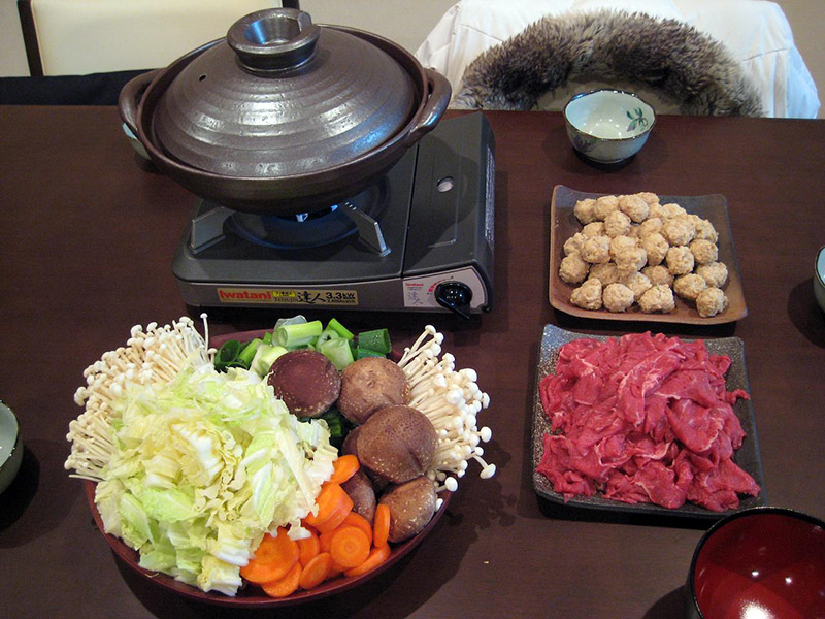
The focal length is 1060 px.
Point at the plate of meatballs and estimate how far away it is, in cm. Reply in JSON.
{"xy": [642, 257], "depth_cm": 117.8}
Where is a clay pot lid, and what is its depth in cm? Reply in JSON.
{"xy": [283, 99], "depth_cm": 104.0}
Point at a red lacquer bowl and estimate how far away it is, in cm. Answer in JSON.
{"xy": [254, 591], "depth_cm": 92.3}
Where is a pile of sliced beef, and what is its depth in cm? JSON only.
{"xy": [642, 424], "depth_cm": 103.0}
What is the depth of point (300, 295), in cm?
114.8
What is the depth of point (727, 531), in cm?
91.5
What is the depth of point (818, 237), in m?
1.267
